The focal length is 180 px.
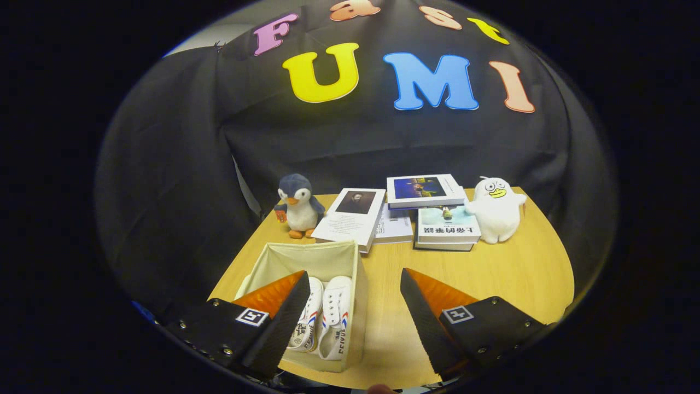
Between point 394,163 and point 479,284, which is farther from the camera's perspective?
point 394,163

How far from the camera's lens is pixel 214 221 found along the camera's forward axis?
763 millimetres

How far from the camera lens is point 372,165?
31.78 inches

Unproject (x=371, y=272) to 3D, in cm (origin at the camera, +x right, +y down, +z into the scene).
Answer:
(4.1, 20.5, 43.6)

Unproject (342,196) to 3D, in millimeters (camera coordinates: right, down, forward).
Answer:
(-48, -31, 659)

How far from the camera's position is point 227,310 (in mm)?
61

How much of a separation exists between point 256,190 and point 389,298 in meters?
1.053

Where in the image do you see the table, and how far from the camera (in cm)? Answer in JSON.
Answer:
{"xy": [493, 273], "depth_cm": 32.5}

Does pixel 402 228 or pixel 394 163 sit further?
pixel 394 163

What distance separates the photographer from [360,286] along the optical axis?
11.05 inches

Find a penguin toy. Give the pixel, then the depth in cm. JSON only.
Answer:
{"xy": [297, 206], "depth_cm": 53.1}

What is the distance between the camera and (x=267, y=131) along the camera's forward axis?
0.764 m

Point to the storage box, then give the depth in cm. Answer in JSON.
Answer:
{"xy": [306, 262], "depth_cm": 35.6}

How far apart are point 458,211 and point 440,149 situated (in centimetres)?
37.8

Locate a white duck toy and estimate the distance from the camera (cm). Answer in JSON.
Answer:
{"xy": [497, 208], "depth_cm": 36.7}

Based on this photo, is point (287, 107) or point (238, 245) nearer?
point (287, 107)

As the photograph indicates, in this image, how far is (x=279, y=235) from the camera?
65.3 centimetres

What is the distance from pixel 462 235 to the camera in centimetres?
38.5

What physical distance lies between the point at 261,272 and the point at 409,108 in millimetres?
791

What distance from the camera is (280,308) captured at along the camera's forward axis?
0.083 meters

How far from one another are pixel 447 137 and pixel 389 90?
0.328 meters
